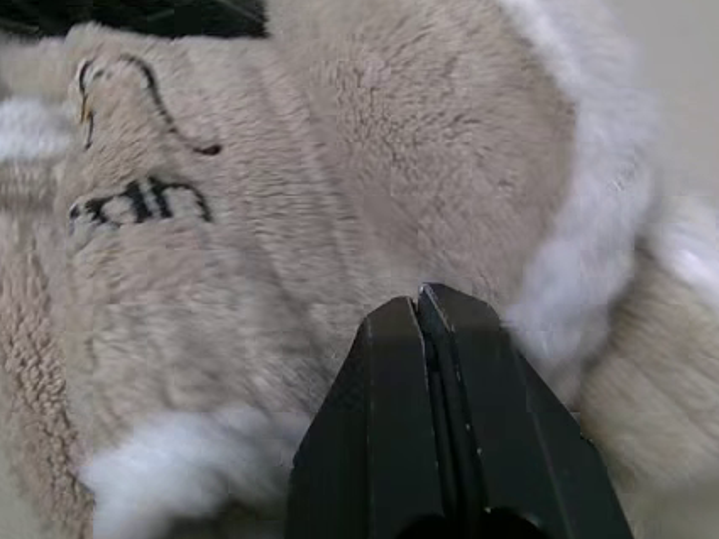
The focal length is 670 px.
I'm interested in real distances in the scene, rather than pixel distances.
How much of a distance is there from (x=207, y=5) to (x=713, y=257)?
10.5 cm

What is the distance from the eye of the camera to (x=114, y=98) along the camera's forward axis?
110mm

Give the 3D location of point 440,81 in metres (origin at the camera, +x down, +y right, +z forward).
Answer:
(-0.029, 0.013, 0.104)

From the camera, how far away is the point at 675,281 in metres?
0.086

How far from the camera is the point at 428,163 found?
0.104m

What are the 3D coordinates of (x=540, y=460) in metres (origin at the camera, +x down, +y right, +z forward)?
(0.018, 0.017, 0.062)

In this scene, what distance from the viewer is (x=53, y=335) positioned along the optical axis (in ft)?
0.283

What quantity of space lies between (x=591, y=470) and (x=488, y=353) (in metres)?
0.015

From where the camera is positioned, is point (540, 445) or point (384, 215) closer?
point (540, 445)

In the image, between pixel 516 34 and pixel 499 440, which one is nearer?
pixel 499 440

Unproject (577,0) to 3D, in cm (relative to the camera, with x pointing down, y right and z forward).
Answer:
(-4.1, 3.3, 10.1)

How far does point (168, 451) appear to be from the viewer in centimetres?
7.0

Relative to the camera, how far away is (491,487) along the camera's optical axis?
5.9cm

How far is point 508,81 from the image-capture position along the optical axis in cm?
9.7

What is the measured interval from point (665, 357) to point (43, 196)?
0.091 meters

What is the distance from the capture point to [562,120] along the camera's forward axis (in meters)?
0.091

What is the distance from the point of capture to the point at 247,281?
94 mm

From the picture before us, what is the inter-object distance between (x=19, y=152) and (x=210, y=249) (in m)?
0.038

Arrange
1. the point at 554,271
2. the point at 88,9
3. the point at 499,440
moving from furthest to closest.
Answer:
the point at 88,9, the point at 554,271, the point at 499,440

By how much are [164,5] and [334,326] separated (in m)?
0.082

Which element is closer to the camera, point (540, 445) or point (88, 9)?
point (540, 445)

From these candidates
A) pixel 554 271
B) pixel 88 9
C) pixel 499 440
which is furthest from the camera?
pixel 88 9
